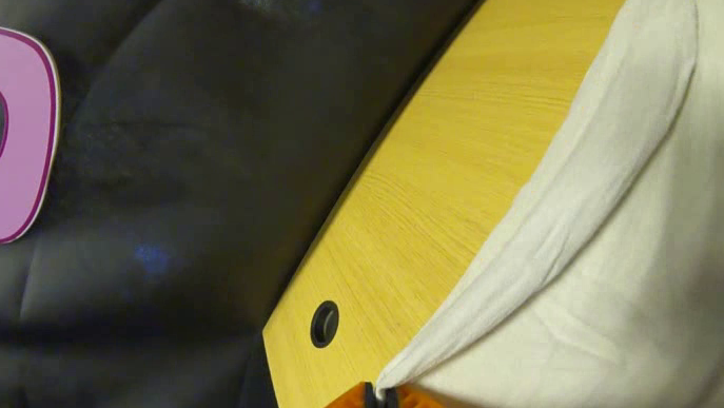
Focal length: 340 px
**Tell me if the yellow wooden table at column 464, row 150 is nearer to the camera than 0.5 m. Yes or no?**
Yes.

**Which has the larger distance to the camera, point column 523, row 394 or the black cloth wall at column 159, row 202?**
The black cloth wall at column 159, row 202 is the more distant one.

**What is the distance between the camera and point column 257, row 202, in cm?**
Its depth is about 35.3 cm.

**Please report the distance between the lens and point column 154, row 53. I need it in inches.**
Somewhere near 9.9 in.

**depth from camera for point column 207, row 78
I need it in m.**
0.288 m.

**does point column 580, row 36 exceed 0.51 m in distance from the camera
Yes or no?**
No.

